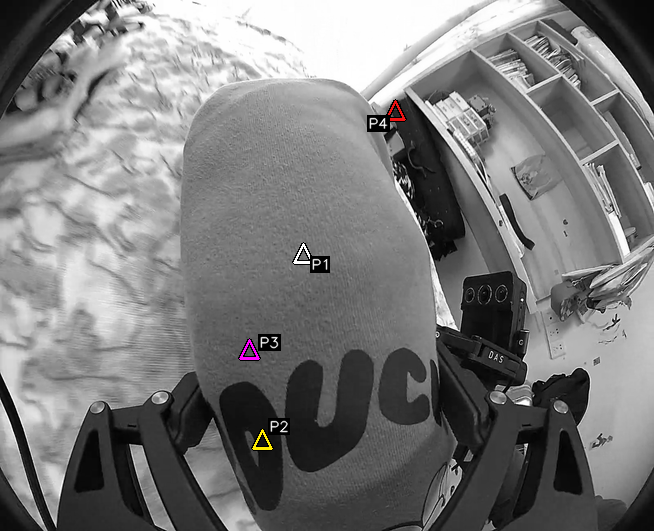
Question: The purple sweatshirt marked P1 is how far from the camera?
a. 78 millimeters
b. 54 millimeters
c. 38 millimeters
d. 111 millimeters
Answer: a.

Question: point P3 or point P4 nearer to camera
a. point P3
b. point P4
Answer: a.

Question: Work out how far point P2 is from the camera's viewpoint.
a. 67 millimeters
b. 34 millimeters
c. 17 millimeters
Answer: a.

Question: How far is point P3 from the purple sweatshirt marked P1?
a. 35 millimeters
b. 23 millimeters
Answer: a.

